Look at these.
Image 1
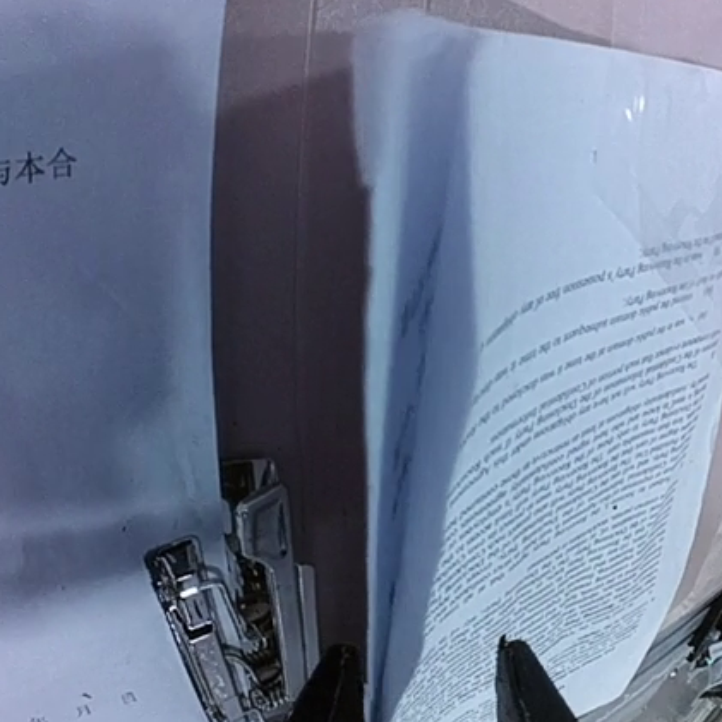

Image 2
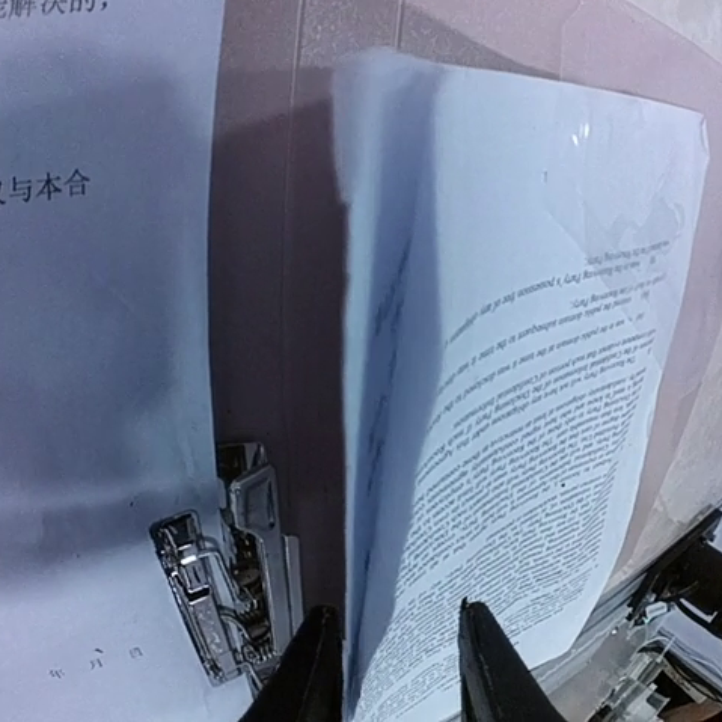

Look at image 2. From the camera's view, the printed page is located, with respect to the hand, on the left.
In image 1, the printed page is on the left.
